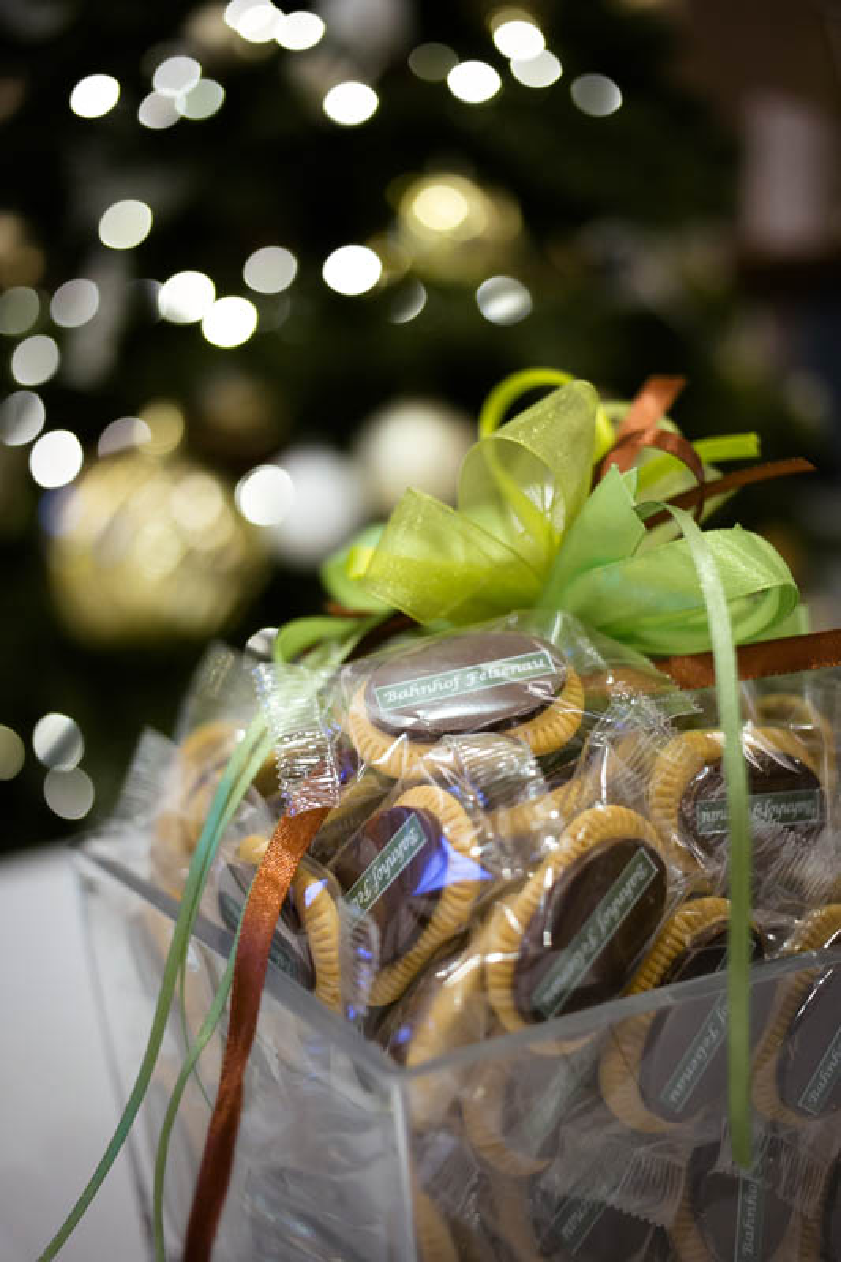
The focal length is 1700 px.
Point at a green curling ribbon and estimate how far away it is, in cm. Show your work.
Position in the image: (737, 825)
Edges: (680, 508), (747, 1166)
Span in pixels = sqrt((747 - 680)^2 + (1166 - 508)^2) = 661 px
Physical span: about 14.8 cm
Distance from the camera = focal length * physical span / span in pixels = 1700 * 14.8 / 661 = 38.1 cm
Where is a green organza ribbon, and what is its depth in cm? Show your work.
Position in the image: (570, 540)
Edges: (390, 518), (788, 571)
Span in pixels = sqrt((788 - 390)^2 + (571 - 518)^2) = 402 px
Physical span: about 11.1 cm
Distance from the camera = focal length * physical span / span in pixels = 1700 * 11.1 / 402 = 46.9 cm
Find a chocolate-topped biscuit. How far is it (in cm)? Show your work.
Position in the image: (578, 920)
Edges: (505, 1024), (644, 819)
Span in pixels = sqrt((644 - 505)^2 + (1024 - 819)^2) = 248 px
Physical span: about 5.6 cm
Distance from the camera = focal length * physical span / span in pixels = 1700 * 5.6 / 248 = 38.4 cm
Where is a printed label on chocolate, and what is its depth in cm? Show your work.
Position in the image: (466, 680)
Edges: (376, 699), (553, 661)
Span in pixels = sqrt((553 - 376)^2 + (699 - 661)^2) = 181 px
Physical span: about 4.6 cm
Distance from the camera = focal length * physical span / span in pixels = 1700 * 4.6 / 181 = 43.2 cm
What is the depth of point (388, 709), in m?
0.432
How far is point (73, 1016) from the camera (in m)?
0.592
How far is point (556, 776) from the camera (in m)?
0.424
